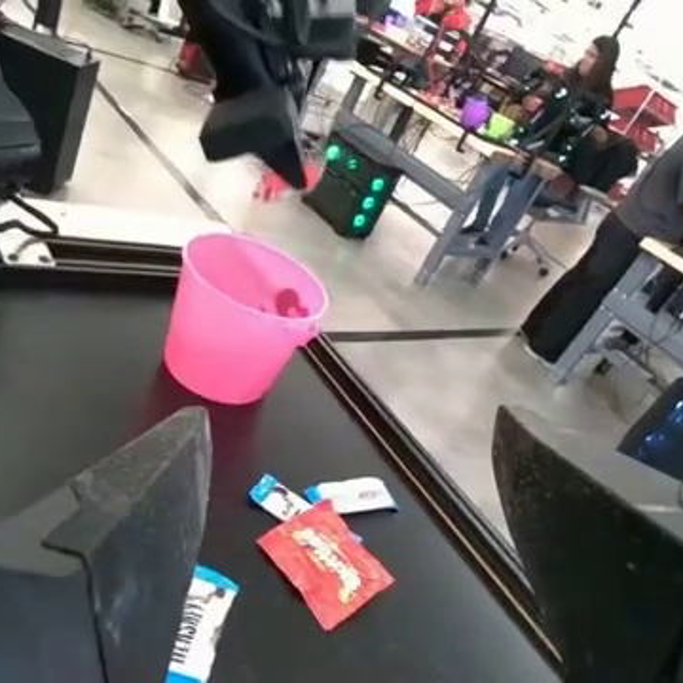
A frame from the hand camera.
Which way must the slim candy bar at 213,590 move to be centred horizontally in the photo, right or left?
right
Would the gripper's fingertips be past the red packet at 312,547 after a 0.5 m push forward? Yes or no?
yes
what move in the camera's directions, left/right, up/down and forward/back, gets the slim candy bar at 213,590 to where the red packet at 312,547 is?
right: 0.069 m, up: 0.009 m and forward: 0.061 m
